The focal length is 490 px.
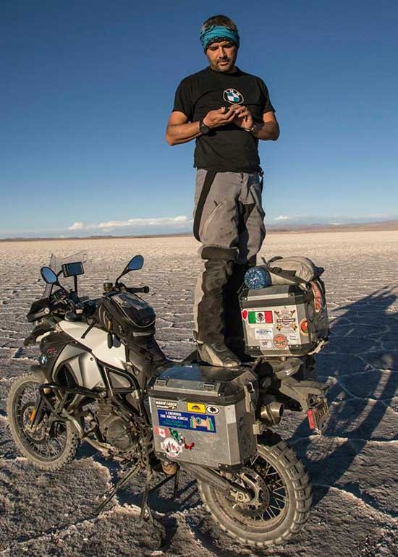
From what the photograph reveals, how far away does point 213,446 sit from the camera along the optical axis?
194 centimetres

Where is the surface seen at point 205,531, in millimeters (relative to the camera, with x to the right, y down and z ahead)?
(32, 1177, 2273)

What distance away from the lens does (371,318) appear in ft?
22.2

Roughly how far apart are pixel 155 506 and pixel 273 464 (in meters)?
0.83

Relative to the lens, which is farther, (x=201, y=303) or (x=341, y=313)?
(x=341, y=313)

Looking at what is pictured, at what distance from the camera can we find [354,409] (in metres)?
3.67

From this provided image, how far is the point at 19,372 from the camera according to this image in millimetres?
4770

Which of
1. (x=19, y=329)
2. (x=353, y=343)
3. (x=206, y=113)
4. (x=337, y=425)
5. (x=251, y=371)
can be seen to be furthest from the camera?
(x=19, y=329)

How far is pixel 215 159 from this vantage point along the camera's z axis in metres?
2.82

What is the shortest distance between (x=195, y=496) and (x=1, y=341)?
14.0 ft

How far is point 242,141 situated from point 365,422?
2.12 metres

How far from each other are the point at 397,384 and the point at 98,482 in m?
2.67

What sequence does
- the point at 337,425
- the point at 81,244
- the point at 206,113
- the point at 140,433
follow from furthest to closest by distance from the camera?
the point at 81,244
the point at 337,425
the point at 206,113
the point at 140,433

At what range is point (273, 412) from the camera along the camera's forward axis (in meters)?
2.04

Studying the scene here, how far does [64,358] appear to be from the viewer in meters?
2.68

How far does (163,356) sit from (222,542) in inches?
36.0

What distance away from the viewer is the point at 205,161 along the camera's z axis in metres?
2.86

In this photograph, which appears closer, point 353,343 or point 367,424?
point 367,424

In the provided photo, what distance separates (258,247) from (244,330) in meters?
0.73

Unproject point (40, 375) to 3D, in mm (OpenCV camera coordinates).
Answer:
(-914, 556, 2811)

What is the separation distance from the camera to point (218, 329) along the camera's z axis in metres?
2.50

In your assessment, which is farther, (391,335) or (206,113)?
(391,335)

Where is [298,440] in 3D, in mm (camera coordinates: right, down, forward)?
(645, 1054, 3168)
